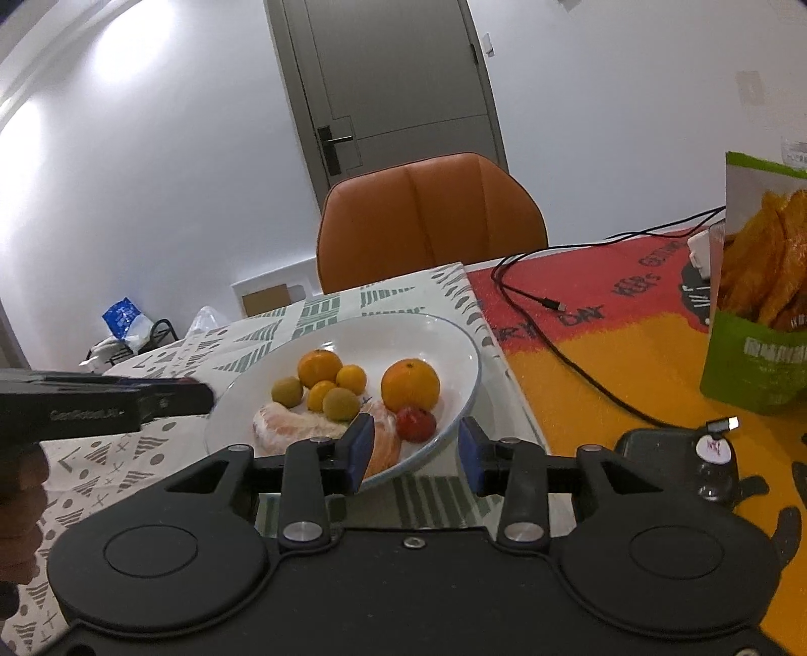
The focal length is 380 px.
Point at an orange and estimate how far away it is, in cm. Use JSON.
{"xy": [410, 381], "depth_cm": 24.5}
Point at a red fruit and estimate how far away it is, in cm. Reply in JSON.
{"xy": [416, 424], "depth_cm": 22.2}
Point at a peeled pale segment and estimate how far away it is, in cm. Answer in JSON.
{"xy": [278, 427], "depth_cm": 24.6}
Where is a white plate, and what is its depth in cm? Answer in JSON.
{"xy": [373, 342], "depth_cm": 32.9}
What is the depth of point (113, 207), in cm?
144.1
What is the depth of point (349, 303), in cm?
49.1
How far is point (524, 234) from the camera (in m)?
0.734
